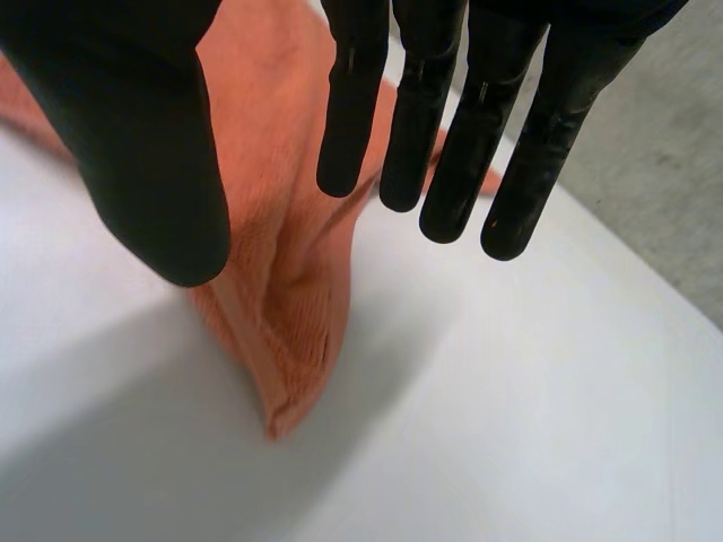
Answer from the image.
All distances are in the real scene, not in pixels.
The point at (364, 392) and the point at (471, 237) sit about 18.7 cm from each other.
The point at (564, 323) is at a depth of 32.6 cm.
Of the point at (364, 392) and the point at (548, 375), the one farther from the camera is the point at (548, 375).
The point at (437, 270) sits 28.0 cm from the camera.
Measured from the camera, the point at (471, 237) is 33.7 cm away.
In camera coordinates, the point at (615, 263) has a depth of 50.7 cm.
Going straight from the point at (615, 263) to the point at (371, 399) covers 43.6 cm.
